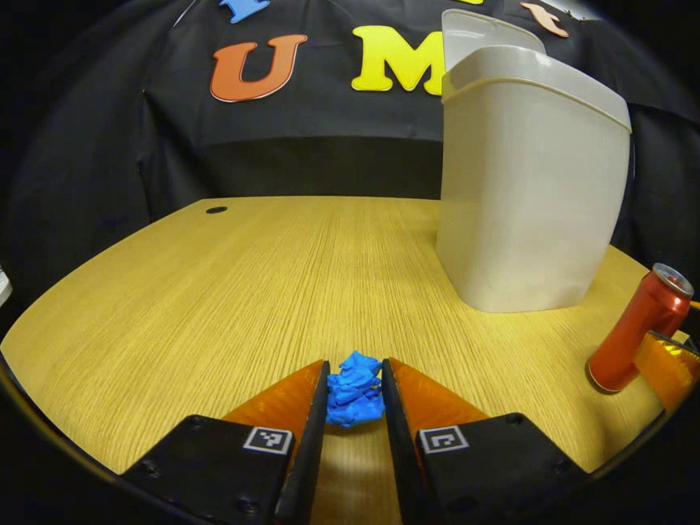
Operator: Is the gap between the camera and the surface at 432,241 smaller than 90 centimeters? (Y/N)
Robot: Y
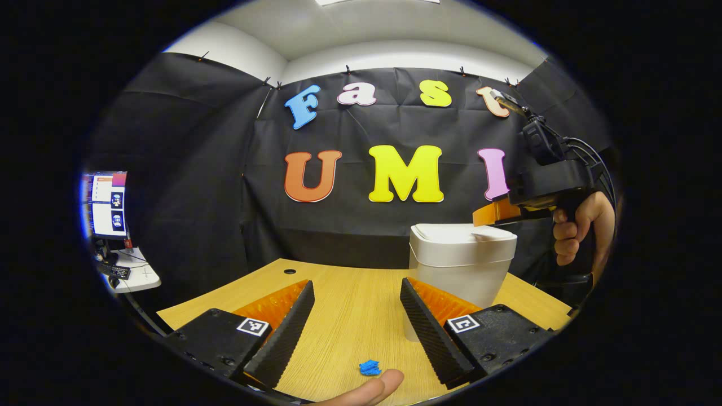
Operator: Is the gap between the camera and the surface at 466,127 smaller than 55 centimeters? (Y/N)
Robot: N
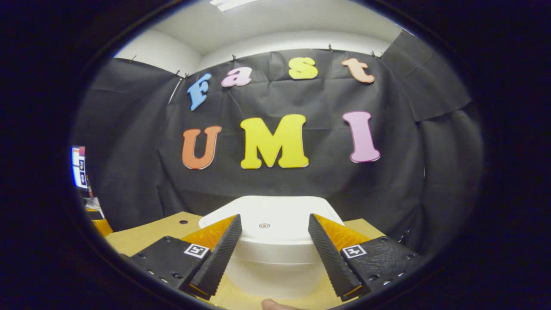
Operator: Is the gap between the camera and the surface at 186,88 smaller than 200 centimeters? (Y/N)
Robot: Y
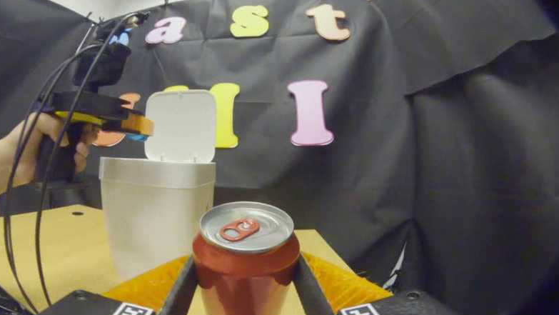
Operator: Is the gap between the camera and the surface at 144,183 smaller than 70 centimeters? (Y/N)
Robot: Y
